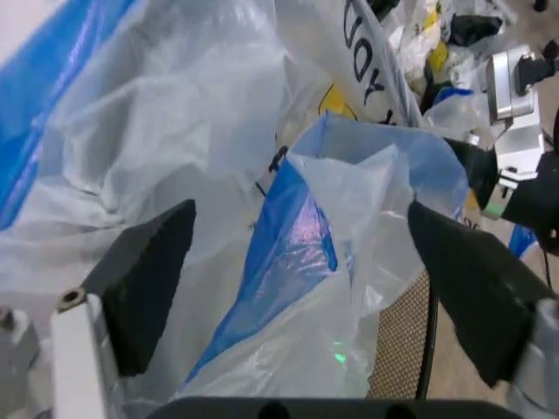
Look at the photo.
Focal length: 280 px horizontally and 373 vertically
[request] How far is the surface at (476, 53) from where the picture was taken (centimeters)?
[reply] 94.8 centimeters.
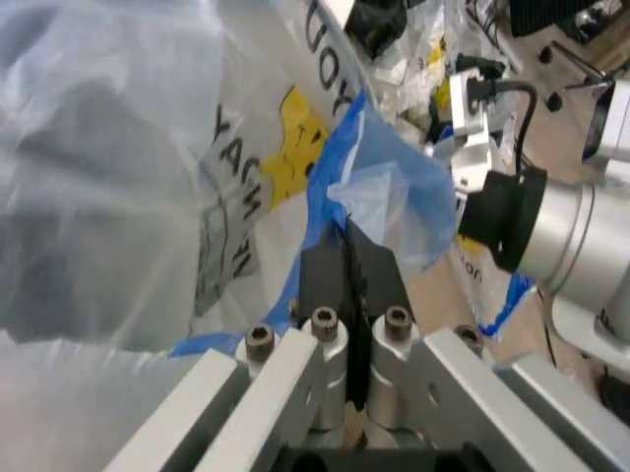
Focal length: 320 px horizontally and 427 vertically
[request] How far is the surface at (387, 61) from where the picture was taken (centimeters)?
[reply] 88.8 centimeters.
